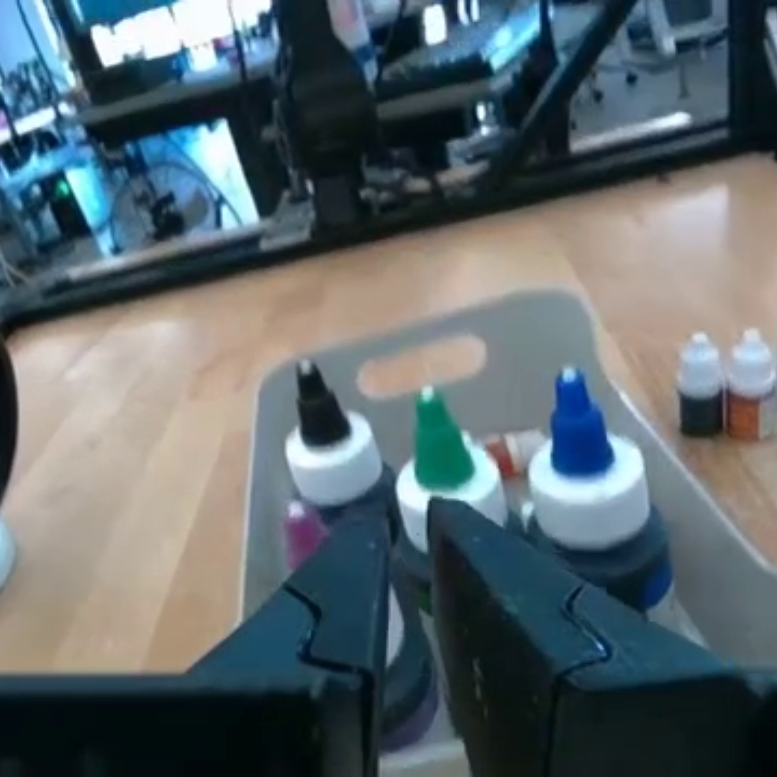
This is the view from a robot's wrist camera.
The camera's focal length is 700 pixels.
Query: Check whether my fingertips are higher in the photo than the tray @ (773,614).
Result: yep
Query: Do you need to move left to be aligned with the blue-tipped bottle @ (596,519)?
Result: nope
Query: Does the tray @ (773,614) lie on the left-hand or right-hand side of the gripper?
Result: right
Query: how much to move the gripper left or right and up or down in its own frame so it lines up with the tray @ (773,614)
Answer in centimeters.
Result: right 10.8 centimeters; down 6.4 centimeters
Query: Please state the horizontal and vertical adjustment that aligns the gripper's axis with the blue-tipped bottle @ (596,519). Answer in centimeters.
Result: right 5.4 centimeters; down 3.1 centimeters
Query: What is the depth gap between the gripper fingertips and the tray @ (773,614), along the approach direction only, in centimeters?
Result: about 6.1 centimeters
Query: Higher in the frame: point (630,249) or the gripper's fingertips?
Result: point (630,249)
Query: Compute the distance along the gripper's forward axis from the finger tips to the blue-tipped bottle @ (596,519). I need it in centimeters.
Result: about 5.5 centimeters
